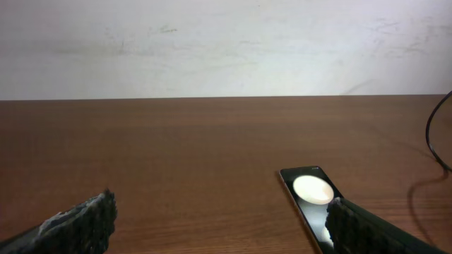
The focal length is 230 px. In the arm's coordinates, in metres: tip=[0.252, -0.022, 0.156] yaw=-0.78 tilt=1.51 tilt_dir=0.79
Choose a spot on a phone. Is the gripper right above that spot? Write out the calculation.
Phone: at (313, 211)
Spot straight below the gripper: below the image
Offset right in the image ≈ 0.117 m
Offset up in the image ≈ 0.139 m
Image right, in the arm's axes = (cos(yaw), sin(yaw)) = (cos(-0.78), sin(-0.78)) = (0.711, -0.703)
Image up, in the arm's axes = (-sin(yaw), cos(yaw)) = (0.703, 0.711)
Move = offset right × image right + offset up × image up = 0.117 × (0.711, -0.703) + 0.139 × (0.703, 0.711) = (0.181, 0.017) m
New position = tip + move = (0.252, -0.022) + (0.181, 0.017) = (0.433, -0.005) m
Length of the move = √(0.181² + 0.017²) = 0.182 m
Lined up (within 0.02 m)? 0.182 ≥ 0.02, so no
